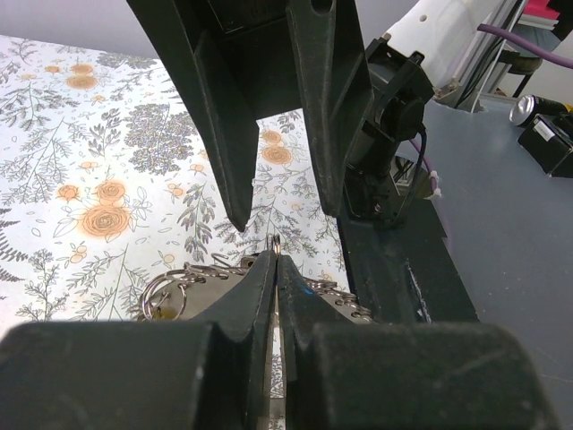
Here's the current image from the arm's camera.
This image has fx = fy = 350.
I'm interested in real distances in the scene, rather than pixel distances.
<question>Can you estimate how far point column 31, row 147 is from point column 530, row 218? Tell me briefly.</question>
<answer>Somewhere around 24.3 in.</answer>
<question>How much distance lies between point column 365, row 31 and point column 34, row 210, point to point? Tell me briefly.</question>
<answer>Estimated: 22.9 in.</answer>
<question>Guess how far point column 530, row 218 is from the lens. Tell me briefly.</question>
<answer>I'd estimate 18.1 in.</answer>
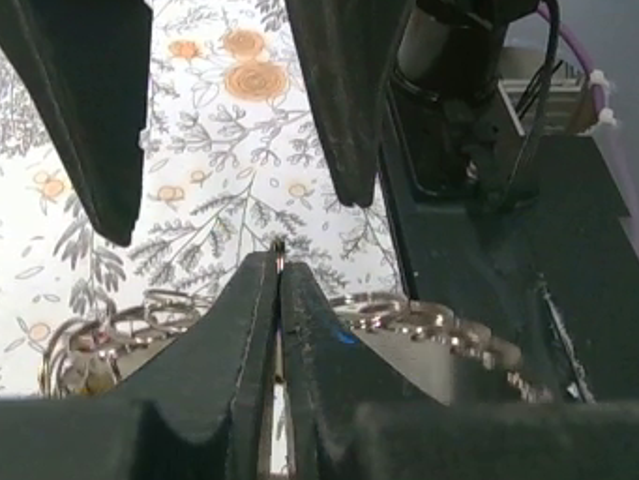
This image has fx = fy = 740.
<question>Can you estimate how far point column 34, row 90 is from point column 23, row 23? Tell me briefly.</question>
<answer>Somewhere around 0.6 in.</answer>
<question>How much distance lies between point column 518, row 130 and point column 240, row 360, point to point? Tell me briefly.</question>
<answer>Estimated: 14.5 in.</answer>
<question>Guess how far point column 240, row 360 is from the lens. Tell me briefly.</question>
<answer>I'd estimate 3.6 in.</answer>
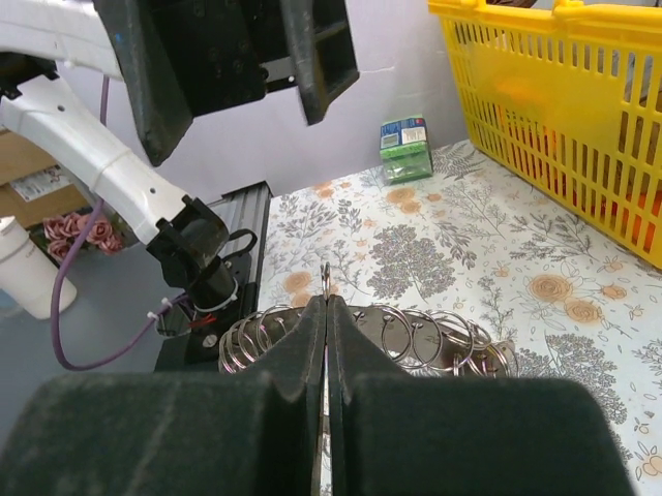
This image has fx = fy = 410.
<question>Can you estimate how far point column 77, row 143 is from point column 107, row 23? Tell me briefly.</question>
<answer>Somewhere around 12.6 in.</answer>
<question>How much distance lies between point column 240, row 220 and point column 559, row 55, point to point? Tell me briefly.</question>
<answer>Estimated: 21.1 in.</answer>
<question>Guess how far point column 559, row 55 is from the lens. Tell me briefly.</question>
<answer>I'd estimate 15.0 in.</answer>
